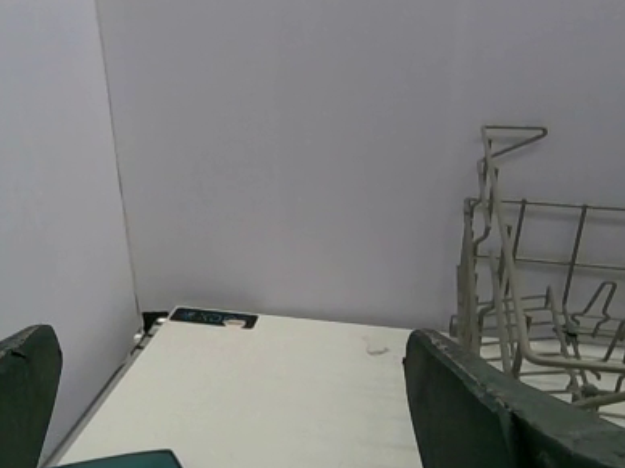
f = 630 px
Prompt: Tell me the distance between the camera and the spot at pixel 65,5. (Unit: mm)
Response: 609

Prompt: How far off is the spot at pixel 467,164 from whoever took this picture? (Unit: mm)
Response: 694

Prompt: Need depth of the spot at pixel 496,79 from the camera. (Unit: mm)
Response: 657

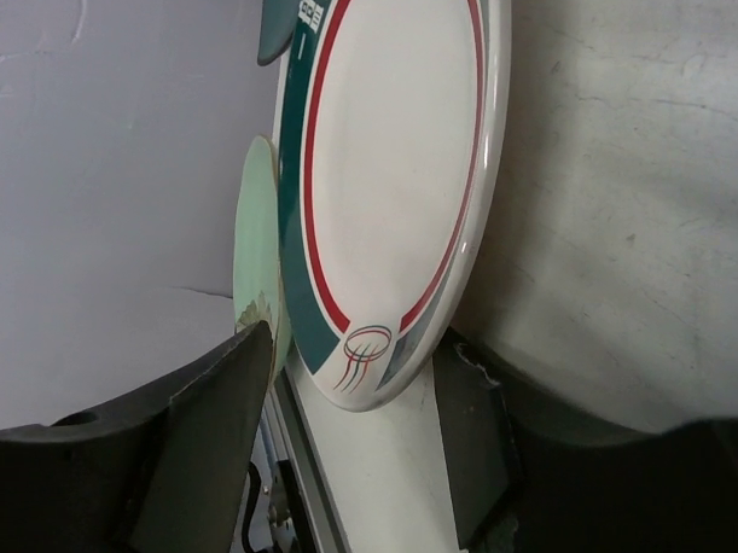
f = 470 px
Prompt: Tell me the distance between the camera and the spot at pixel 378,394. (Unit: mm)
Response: 149

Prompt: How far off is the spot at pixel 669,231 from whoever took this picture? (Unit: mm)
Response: 86

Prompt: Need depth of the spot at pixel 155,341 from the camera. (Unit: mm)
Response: 503

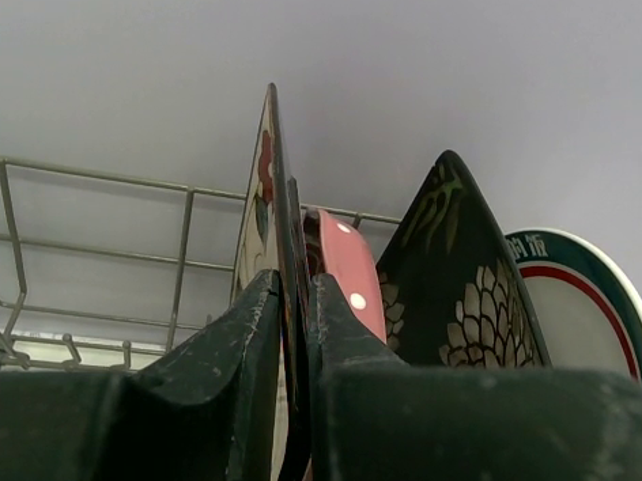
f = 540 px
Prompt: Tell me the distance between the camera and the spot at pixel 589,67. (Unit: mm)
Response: 293

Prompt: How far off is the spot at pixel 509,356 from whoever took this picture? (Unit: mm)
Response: 243

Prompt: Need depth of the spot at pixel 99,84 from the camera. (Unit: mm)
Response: 281

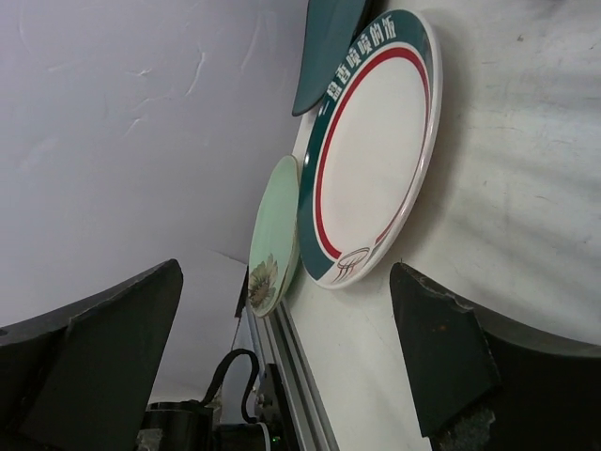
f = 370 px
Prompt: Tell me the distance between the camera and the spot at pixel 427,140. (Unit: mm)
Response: 183

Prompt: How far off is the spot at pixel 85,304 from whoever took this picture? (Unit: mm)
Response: 96

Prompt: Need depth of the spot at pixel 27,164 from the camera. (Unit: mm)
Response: 468

